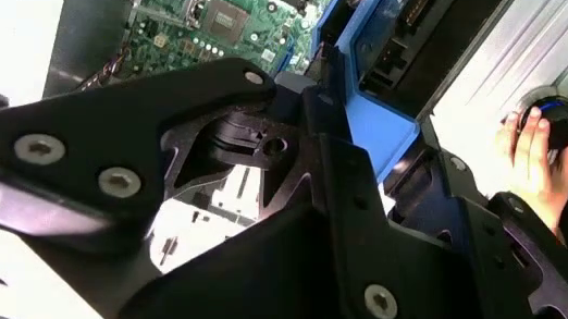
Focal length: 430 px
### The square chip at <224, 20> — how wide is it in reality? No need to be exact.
About 40 millimeters.

